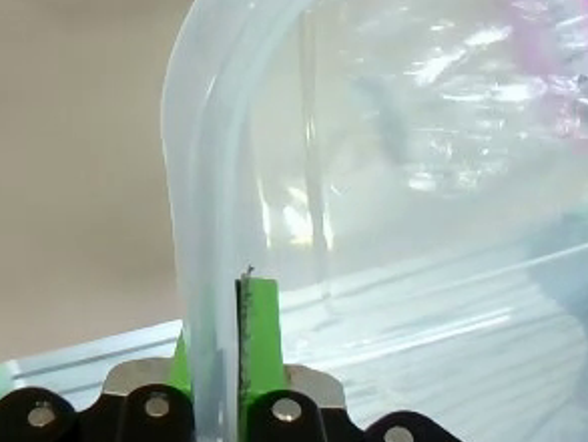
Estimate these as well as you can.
Q1. Which is the closer of the two, the surface at x=129, y=256 or the surface at x=89, y=57?
(a) the surface at x=89, y=57
(b) the surface at x=129, y=256
A1. a

Q2. I need to know: is the surface at x=33, y=222 over 20 inches from the camera?
(a) No
(b) Yes
A2. a

Q3. Depth reading at the surface at x=139, y=169?
(a) 13.9 inches
(b) 22.4 inches
(c) 36.3 inches
(d) 58.9 inches
A3. a

